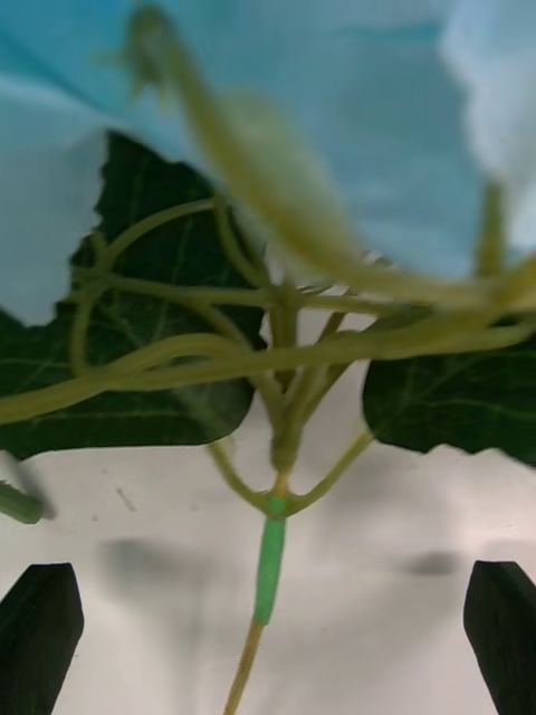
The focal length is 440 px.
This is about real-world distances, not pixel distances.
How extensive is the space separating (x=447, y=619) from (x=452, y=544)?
0.076 ft

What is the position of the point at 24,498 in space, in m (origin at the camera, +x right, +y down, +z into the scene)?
(-0.060, 0.035, 0.109)

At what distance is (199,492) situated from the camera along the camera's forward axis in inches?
4.20

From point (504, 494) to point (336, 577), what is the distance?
46mm

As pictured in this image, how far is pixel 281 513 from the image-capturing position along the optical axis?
0.350ft

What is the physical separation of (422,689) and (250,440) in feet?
0.289

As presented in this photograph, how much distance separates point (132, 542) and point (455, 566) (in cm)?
8.2

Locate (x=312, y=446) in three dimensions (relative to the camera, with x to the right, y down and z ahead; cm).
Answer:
(1.1, 2.0, 10.2)

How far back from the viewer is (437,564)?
0.109 metres

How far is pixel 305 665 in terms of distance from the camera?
120mm

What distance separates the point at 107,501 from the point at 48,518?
1.7cm

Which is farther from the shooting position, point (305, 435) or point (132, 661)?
point (132, 661)

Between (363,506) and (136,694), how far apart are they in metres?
0.089

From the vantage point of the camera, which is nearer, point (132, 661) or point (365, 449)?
point (365, 449)

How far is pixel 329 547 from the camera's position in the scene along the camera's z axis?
0.358ft

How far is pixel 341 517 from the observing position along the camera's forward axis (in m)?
0.107

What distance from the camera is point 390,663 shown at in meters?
0.118

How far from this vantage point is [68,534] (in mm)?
112

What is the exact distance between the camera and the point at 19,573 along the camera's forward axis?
116mm

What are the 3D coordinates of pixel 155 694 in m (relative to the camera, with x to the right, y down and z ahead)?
(-0.031, 0.097, 0.125)
